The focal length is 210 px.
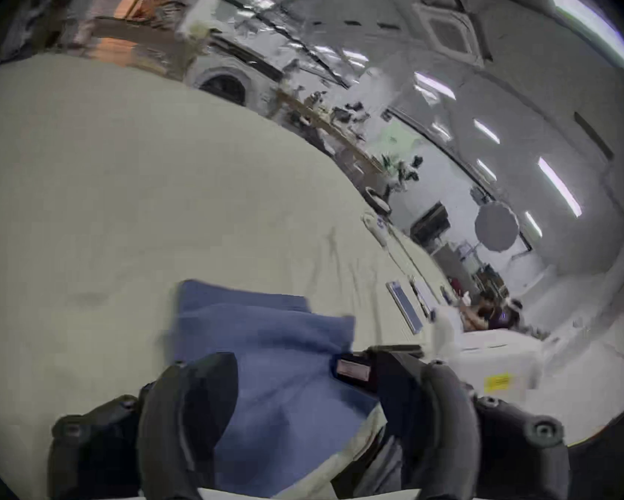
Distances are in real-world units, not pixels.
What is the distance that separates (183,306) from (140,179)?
18.2 centimetres

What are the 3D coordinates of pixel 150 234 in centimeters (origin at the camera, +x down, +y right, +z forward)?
(-1.8, -16.7, 17.8)

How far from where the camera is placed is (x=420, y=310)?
0.573 m

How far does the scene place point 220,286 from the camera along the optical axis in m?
0.203

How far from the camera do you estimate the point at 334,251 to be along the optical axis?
44.5 cm

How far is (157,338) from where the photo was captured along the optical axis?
0.130 meters

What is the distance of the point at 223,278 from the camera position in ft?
0.707

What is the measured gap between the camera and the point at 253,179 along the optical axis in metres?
0.410

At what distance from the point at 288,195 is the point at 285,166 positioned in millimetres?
183

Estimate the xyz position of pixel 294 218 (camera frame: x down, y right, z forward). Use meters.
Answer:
(-0.061, -0.035, 0.413)

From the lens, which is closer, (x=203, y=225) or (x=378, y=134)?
(x=203, y=225)

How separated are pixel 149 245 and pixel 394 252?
2.585 ft

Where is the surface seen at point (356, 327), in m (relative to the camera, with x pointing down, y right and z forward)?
(0.126, 0.074, 0.328)

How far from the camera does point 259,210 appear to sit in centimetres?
34.9

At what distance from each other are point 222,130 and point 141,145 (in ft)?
0.946

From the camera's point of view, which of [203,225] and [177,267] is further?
[203,225]

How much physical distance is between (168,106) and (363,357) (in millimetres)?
657

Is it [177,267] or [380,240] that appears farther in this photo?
[380,240]

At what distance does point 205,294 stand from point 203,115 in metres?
0.540

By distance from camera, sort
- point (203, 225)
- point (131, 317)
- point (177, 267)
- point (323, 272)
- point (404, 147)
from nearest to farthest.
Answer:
point (131, 317)
point (177, 267)
point (203, 225)
point (323, 272)
point (404, 147)

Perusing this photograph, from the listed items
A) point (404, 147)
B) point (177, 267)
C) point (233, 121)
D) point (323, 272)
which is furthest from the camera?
point (404, 147)

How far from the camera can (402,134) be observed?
4572 millimetres

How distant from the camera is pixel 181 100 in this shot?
17.74 inches
